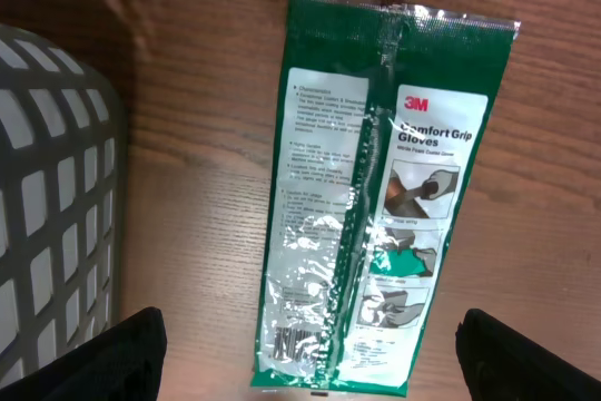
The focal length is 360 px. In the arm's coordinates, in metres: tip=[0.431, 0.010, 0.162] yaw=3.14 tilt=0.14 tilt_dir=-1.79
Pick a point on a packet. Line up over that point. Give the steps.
Packet: at (393, 68)
Where the gripper would land: (299, 176)
Error right in the image ≈ 0.059 m
Error up in the image ≈ 0.070 m
Image right, in the arm's axes = (cos(yaw), sin(yaw)) = (cos(3.14), sin(3.14)) = (-1.000, 0.002)
Image up, in the arm's axes = (-sin(yaw), cos(yaw)) = (-0.002, -1.000)
Move = error right · image right + error up · image up = 0.059 · (-1.000, 0.002) + 0.070 · (-0.002, -1.000) = (-0.059, -0.070) m
Target = tip + move = (0.431, 0.010) + (-0.059, -0.070) = (0.372, -0.060) m
Length of the move = √((-0.059)² + (-0.070)²) = 0.092 m
Lined up before the move (within 0.02 m)? 0.092 ≥ 0.02, so no
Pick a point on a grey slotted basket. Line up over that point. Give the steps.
Grey slotted basket: at (37, 117)
Where the gripper would land: (299, 176)
Error right in the image ≈ -0.099 m
Error up in the image ≈ 0.049 m
Image right, in the arm's axes = (cos(yaw), sin(yaw)) = (cos(3.14), sin(3.14)) = (-1.000, 0.002)
Image up, in the arm's axes = (-sin(yaw), cos(yaw)) = (-0.002, -1.000)
Move = error right · image right + error up · image up = -0.099 · (-1.000, 0.002) + 0.049 · (-0.002, -1.000) = (0.099, -0.049) m
Target = tip + move = (0.431, 0.010) + (0.099, -0.049) = (0.530, -0.039) m
Length of the move = √(0.099² + (-0.049)²) = 0.110 m
Lined up before the move (within 0.02 m)? 0.110 ≥ 0.02, so no
